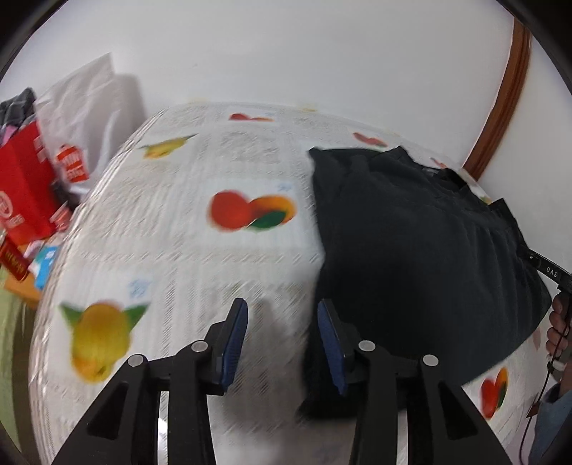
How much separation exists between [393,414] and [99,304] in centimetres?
18.6

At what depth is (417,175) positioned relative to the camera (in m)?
0.28

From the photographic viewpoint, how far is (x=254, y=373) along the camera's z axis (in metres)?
0.12

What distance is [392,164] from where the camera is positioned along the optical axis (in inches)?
10.76

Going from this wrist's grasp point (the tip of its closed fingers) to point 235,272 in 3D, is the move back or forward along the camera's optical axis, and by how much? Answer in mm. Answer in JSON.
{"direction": "forward", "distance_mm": 32}

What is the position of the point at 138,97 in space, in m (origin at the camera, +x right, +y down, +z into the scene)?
(-0.324, -0.330, 0.323)

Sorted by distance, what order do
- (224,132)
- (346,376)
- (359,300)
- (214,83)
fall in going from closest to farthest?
(346,376), (359,300), (224,132), (214,83)

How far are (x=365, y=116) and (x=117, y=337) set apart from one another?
59.5cm

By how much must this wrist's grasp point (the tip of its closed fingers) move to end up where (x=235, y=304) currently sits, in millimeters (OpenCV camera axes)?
(-25, -5, -21)

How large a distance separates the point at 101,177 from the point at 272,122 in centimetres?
29.0

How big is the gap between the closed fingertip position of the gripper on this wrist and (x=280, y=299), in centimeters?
2.5

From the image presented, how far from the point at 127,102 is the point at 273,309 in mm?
519

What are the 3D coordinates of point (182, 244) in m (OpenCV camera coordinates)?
(-0.083, -0.001, 0.167)

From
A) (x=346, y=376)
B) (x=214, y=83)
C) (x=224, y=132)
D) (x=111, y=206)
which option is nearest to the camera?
(x=346, y=376)

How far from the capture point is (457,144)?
48.8 cm

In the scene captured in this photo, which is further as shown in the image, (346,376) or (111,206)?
(111,206)

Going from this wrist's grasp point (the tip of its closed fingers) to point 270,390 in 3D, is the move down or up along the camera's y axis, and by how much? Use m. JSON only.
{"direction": "down", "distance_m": 0.054}

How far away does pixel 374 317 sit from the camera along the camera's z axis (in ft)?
0.46

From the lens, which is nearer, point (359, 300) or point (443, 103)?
point (359, 300)

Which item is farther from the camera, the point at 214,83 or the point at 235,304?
the point at 214,83

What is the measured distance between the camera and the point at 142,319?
12.3 centimetres

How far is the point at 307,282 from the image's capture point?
16.8cm

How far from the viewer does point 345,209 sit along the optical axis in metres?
0.20

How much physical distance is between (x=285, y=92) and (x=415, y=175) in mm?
317

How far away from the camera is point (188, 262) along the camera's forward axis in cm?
15.8

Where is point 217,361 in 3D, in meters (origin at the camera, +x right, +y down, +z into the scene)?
(-0.023, 0.041, 0.069)

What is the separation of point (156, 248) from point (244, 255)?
74mm
